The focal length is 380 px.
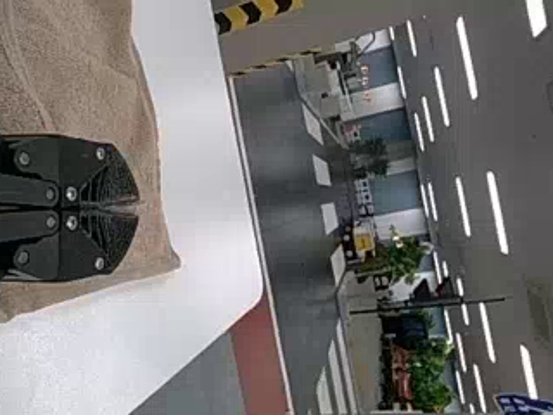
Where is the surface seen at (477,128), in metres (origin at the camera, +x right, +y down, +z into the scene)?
(3.228, -1.266, 6.108)

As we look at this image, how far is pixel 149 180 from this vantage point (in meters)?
0.347

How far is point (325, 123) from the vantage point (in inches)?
384.13

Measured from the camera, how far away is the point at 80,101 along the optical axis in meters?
0.292

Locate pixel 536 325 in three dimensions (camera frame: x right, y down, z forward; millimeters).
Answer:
(3438, 1568, 5058)

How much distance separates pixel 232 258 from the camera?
1.728 ft

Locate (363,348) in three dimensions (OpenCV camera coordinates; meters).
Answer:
(1.831, 2.971, 7.976)

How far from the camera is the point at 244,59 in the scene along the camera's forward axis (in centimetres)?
277.4

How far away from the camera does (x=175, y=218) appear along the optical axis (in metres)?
0.415

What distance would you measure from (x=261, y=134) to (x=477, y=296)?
6964 millimetres

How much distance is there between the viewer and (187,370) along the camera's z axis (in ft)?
5.909

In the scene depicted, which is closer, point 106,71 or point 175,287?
point 106,71

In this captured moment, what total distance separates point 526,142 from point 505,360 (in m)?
4.621

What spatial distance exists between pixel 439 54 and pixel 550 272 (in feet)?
16.644

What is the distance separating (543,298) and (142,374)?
558.6 cm

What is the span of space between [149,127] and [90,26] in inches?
3.78

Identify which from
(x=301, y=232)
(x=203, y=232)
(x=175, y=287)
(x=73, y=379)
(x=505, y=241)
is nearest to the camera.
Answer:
(x=73, y=379)

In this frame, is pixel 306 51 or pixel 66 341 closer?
pixel 66 341

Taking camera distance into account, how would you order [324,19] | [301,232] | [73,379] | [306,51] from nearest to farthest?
[73,379], [324,19], [306,51], [301,232]

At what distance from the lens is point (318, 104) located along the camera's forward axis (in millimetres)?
8125

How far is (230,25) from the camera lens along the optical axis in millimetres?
2245

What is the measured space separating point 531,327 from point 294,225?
3699 millimetres

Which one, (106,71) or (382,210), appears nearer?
(106,71)
